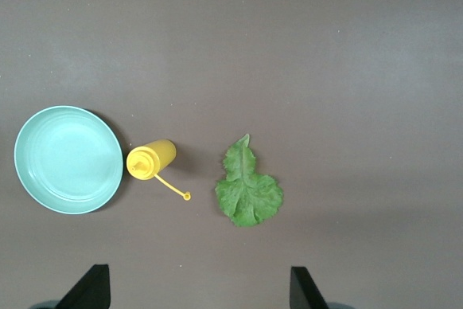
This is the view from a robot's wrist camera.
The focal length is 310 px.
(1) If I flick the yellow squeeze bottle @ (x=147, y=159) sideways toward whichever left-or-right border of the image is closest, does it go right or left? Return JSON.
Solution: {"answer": "left"}
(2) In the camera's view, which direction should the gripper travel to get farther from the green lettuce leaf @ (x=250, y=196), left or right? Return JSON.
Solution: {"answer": "left"}
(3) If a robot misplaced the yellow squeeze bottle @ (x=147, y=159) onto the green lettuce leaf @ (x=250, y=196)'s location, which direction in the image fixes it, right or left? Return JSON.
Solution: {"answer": "left"}
